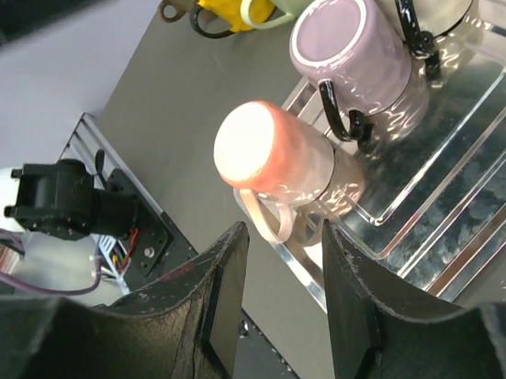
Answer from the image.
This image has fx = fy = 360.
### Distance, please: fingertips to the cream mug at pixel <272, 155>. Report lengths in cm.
15.5 cm

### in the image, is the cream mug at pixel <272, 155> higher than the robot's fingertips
yes

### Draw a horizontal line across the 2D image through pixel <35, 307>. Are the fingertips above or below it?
above

